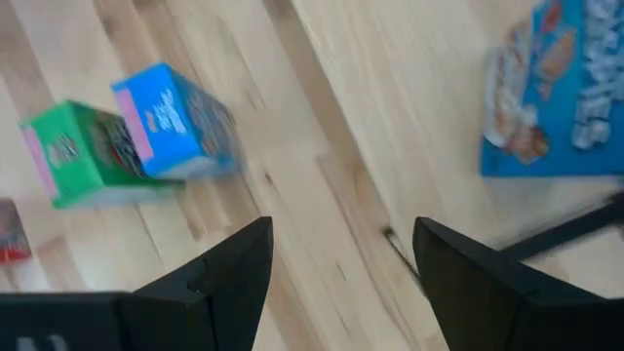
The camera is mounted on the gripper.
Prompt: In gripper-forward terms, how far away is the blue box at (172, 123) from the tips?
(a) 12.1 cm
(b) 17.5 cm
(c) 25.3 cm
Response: a

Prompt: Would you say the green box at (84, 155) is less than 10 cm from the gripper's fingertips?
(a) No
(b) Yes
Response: a

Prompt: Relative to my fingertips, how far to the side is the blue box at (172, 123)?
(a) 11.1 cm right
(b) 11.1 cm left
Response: b

